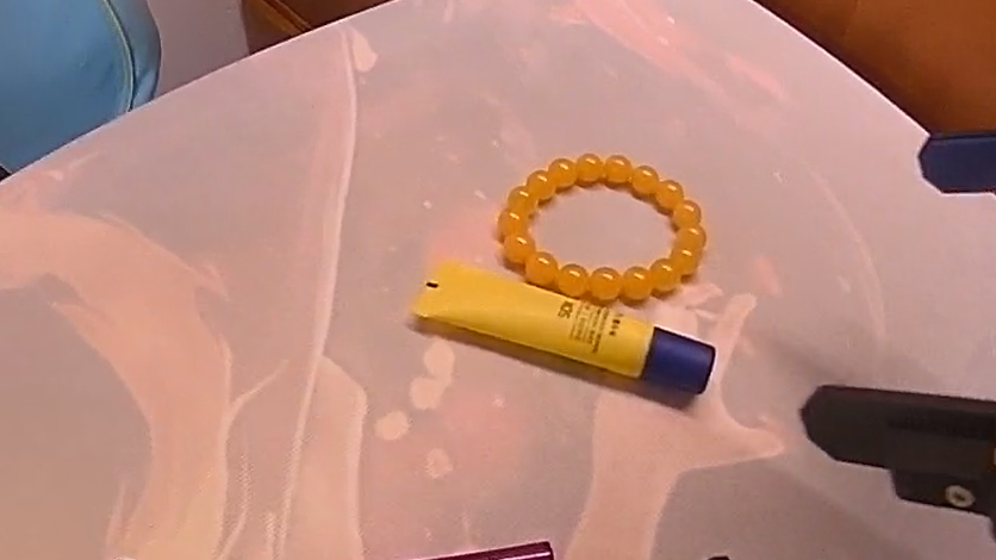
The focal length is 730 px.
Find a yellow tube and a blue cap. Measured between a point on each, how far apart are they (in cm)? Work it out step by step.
Yellow tube: pixel (462, 297), depth: about 24.4 cm
Blue cap: pixel (674, 361), depth: about 22.2 cm
Difference in the image plane: about 7.0 cm
Depth difference = 24.4 - 22.2 = 2.2 cm
Total distance = sqrt(difference in the image plane^2 + depth difference^2) = sqrt(7.0^2 + 2.2^2) = 7.3 cm
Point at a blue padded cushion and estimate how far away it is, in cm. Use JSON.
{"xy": [25, 11], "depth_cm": 54.3}
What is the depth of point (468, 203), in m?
0.276
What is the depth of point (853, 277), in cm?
25.7
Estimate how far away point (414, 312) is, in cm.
25.1
